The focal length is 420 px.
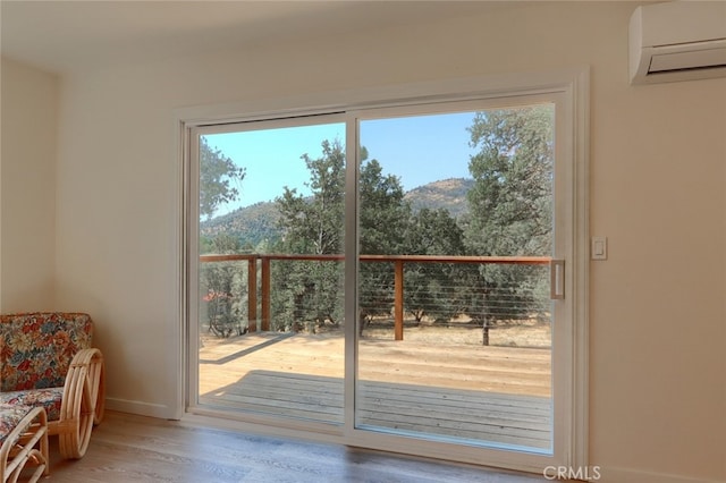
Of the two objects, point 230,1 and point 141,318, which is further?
point 141,318

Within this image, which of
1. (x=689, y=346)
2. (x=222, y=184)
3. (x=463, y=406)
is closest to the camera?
(x=689, y=346)

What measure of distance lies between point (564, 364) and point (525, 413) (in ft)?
1.28

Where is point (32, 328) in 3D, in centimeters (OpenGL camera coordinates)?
(-220, -58, -277)

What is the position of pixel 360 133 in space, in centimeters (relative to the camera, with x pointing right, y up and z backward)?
(-2, 68, -260)

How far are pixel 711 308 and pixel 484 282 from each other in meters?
1.06

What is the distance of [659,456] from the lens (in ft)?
6.78

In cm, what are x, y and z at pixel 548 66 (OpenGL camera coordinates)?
(99, 93, -222)

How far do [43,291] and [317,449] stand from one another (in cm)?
246

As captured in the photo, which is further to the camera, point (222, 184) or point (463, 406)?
point (222, 184)

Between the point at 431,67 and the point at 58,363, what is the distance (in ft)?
9.96

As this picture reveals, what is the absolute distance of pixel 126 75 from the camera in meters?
3.05

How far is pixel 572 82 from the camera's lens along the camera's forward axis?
217cm

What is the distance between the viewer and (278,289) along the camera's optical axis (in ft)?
9.27

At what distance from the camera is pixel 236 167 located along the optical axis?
9.61 feet

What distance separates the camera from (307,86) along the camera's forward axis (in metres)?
2.62

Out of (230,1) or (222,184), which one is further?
(222,184)

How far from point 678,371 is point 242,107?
2882 mm

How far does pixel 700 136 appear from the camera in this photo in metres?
2.01

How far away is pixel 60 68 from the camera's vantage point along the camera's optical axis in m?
3.13

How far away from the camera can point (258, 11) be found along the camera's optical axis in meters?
2.30

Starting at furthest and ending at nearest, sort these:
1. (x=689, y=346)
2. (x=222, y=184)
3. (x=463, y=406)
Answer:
1. (x=222, y=184)
2. (x=463, y=406)
3. (x=689, y=346)

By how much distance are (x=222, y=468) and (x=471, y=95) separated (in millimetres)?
2483
